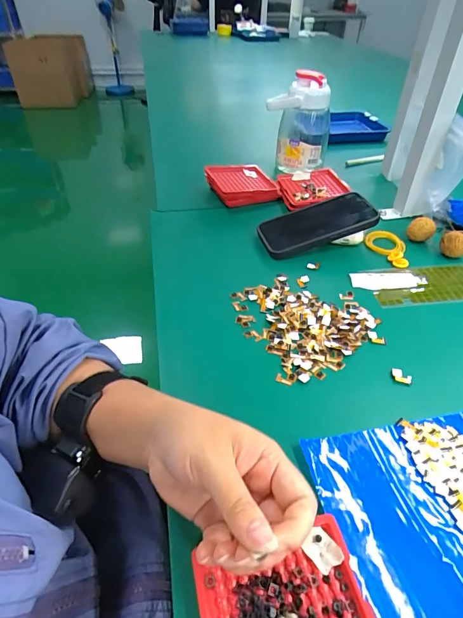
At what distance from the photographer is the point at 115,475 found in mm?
347

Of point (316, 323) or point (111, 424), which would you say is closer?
point (111, 424)

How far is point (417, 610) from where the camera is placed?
0.23 metres

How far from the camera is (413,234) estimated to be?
539 millimetres

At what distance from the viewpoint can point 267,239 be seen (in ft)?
1.74

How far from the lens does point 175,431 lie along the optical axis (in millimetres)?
231

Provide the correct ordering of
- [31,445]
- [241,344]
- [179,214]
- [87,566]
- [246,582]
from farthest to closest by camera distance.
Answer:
[179,214]
[241,344]
[31,445]
[87,566]
[246,582]

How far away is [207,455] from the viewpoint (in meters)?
0.21

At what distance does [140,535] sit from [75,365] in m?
0.15

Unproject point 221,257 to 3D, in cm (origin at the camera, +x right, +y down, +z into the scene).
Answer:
(-1.4, -6.9, 50.3)

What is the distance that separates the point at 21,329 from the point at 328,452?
276 mm

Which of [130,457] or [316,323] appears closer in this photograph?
[130,457]

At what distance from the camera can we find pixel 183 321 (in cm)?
41.3

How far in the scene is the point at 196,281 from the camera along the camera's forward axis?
462 mm

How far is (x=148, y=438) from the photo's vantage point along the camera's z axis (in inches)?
9.89

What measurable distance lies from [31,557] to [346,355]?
0.30 m

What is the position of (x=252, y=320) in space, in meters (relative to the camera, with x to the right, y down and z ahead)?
(0.023, 0.012, 0.414)

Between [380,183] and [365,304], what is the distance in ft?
1.18

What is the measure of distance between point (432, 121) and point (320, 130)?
0.943 feet

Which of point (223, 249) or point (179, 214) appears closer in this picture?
point (223, 249)

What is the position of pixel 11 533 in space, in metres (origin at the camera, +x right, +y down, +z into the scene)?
(-0.122, 0.125, 0.208)

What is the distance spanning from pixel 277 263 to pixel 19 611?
1.351ft

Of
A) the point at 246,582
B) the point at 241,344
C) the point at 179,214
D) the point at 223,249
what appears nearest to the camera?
the point at 246,582
